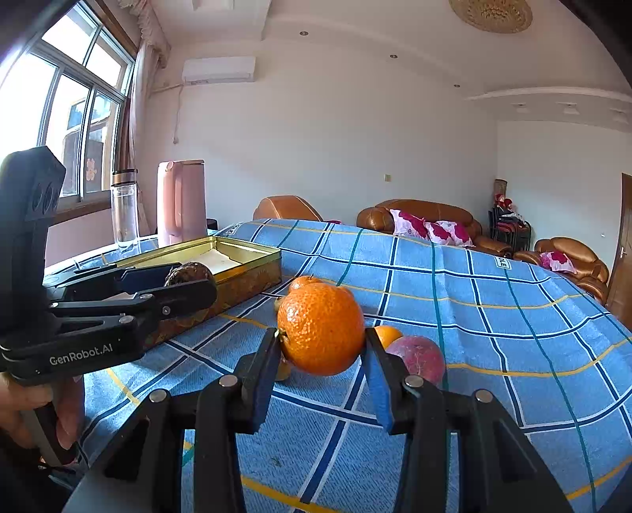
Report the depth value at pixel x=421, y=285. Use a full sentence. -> The range from the camera to pixel x=421, y=285 is 37.7 centimetres.
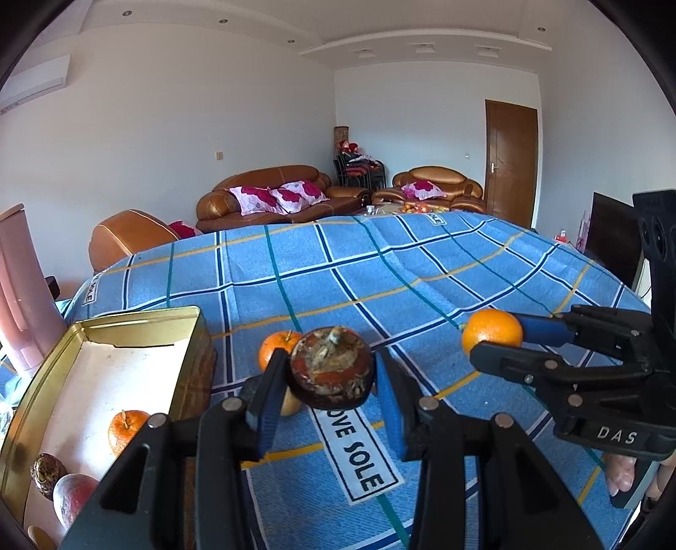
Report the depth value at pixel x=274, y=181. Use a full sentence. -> The range from the camera to pixel x=274, y=181 is 277.0 centimetres.
